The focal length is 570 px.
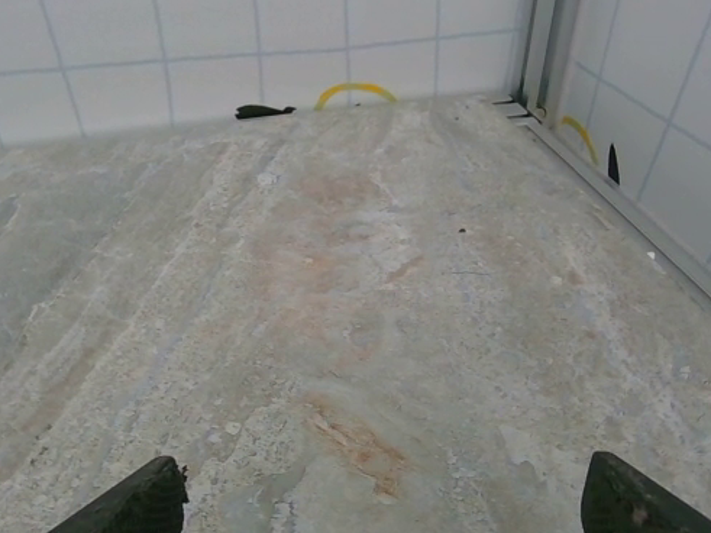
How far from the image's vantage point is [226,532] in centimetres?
18.8

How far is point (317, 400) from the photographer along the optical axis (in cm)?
23.0

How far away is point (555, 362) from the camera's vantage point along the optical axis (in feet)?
0.796

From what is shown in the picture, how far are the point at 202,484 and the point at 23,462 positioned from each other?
6.9 centimetres

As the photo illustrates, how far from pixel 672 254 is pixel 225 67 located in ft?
1.158

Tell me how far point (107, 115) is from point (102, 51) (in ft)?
0.164

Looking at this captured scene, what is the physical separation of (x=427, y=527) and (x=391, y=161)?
253mm

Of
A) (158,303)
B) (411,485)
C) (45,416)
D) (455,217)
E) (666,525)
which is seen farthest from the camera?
(455,217)

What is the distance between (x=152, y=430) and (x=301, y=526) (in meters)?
0.072

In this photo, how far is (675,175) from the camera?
0.384 meters

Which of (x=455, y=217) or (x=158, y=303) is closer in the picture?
(x=158, y=303)

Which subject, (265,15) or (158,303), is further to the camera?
(265,15)

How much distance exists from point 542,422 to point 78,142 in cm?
36.8

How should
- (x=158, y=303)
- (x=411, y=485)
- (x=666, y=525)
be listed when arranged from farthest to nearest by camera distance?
1. (x=158, y=303)
2. (x=411, y=485)
3. (x=666, y=525)

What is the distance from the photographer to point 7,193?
1.188 ft

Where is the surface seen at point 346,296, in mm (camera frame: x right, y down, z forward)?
(-4, 15, 279)

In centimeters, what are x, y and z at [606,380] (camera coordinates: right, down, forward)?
(10.6, 4.8, 23.4)

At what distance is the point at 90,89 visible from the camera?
44.4cm

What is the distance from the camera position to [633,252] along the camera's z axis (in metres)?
0.302

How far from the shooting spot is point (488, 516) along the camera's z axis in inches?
7.49

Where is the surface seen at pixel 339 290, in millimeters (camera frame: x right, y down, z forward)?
(-8, 12, 283)

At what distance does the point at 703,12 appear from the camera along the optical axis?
33.8 centimetres

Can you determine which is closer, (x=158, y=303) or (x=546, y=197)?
(x=158, y=303)
